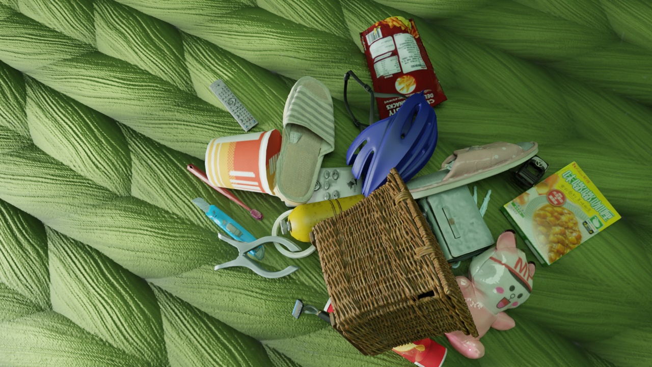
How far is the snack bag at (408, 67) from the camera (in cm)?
95.8
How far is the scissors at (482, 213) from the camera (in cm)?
87.7
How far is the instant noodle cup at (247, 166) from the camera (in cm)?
88.8
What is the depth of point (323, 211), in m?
0.815
